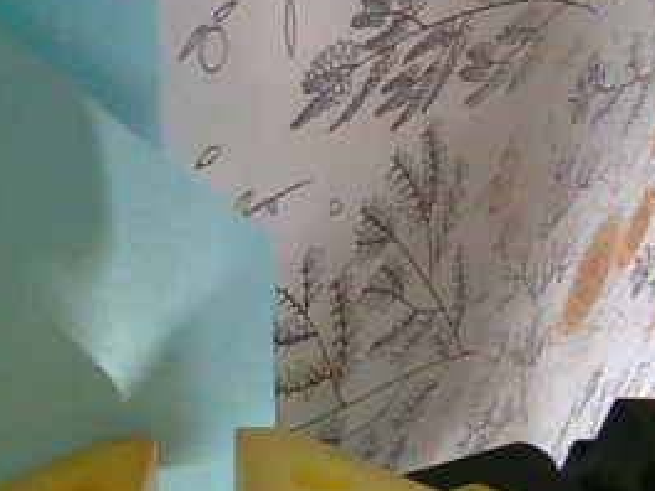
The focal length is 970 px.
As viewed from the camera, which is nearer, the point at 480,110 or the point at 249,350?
the point at 249,350

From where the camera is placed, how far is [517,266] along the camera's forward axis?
23.4 centimetres

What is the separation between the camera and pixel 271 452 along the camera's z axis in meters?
0.087

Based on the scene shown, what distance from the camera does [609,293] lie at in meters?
0.334

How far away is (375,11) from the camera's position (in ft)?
0.437

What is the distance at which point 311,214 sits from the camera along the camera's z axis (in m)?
0.141

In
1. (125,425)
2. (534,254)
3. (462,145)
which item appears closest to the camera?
(125,425)

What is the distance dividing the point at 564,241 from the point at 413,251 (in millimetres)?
96

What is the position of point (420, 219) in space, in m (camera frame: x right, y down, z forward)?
(0.016, -0.005, 0.176)

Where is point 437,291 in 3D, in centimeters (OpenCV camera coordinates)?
(2.1, 0.8, 19.7)

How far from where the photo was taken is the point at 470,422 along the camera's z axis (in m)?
0.252

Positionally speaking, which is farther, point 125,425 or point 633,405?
point 633,405

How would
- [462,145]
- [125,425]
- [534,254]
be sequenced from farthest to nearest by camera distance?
[534,254] → [462,145] → [125,425]

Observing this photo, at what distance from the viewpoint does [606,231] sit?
298mm

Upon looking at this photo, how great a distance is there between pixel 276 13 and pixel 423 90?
0.048 meters

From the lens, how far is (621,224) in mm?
311

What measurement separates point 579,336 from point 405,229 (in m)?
0.162

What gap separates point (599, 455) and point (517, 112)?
6.5 centimetres

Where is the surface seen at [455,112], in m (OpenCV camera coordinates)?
(0.022, -0.023, 0.170)

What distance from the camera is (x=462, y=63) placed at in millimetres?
165

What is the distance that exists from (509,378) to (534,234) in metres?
0.048

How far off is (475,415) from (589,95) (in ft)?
0.272
